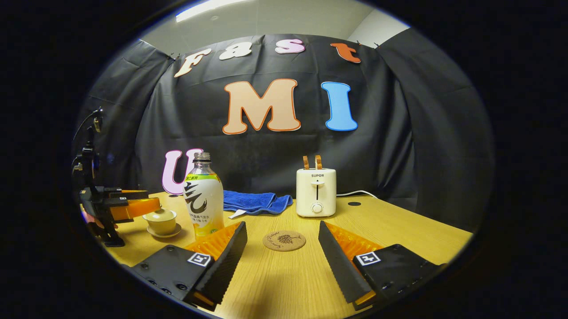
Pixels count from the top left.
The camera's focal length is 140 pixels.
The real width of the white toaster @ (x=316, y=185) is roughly 5in.
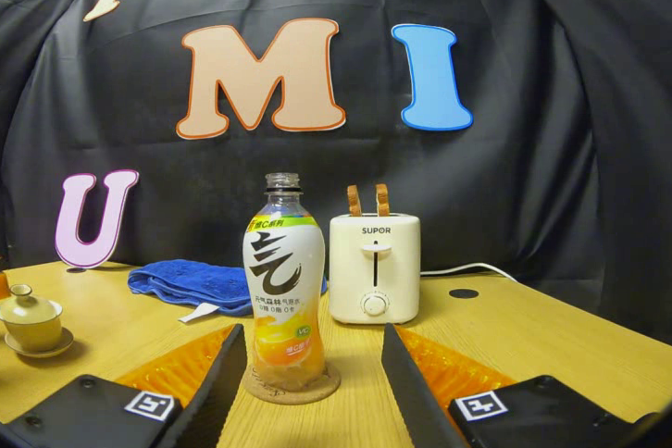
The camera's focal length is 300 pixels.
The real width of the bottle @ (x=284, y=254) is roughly 2in.
